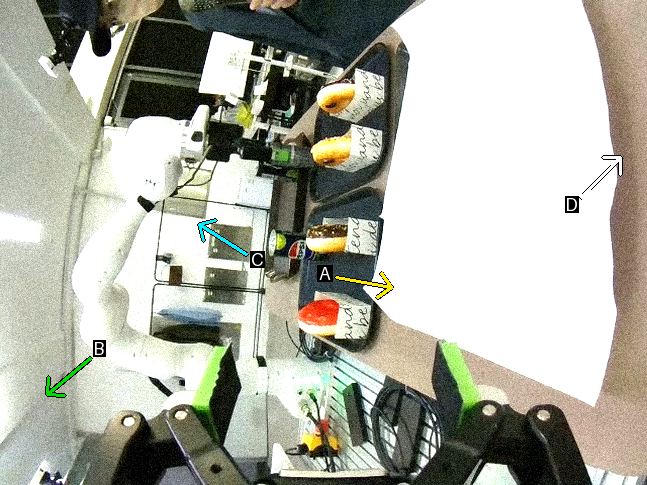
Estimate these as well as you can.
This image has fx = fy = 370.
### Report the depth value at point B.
Approx. 2362 mm

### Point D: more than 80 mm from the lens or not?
Yes

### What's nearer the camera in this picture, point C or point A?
Point A

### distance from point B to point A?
Approx. 3388 mm

